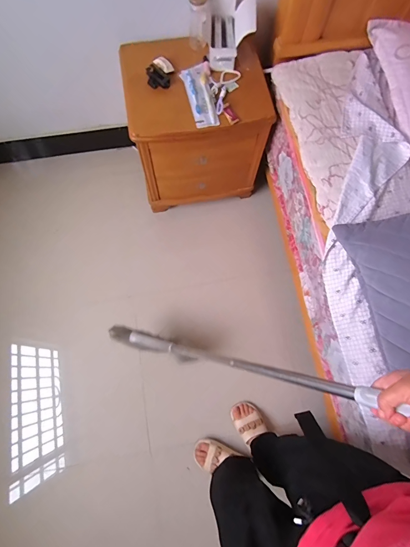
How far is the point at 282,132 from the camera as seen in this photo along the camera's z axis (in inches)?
41.69

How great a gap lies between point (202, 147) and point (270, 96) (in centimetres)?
27.5

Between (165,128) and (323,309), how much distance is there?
74.2 cm

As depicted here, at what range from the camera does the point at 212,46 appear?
1029 millimetres

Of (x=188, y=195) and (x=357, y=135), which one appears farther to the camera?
(x=188, y=195)

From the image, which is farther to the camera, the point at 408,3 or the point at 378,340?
the point at 408,3

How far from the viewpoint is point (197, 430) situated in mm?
1229

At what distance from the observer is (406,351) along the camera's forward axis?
2.329ft

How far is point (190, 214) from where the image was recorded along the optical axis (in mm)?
1478

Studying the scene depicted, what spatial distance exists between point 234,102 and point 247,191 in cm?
43.6

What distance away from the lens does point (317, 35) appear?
1.017 metres

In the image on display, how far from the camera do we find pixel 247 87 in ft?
3.453

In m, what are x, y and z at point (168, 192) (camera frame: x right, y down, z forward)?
(-0.151, -0.339, 1.324)

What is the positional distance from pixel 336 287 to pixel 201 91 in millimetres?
743

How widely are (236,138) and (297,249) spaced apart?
0.435 metres

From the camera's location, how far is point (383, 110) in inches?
38.39

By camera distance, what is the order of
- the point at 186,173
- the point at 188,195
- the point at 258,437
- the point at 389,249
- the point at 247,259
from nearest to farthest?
the point at 389,249
the point at 258,437
the point at 186,173
the point at 188,195
the point at 247,259

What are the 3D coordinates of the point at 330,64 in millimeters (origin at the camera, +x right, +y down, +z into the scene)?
(401, -665, 1019)

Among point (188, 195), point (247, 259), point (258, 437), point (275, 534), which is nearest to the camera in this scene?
point (275, 534)

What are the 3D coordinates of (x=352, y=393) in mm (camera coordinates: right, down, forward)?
(215, 175, 449)

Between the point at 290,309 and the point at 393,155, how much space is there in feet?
2.640

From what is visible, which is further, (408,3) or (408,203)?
(408,3)

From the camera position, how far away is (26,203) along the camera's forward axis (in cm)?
182.1
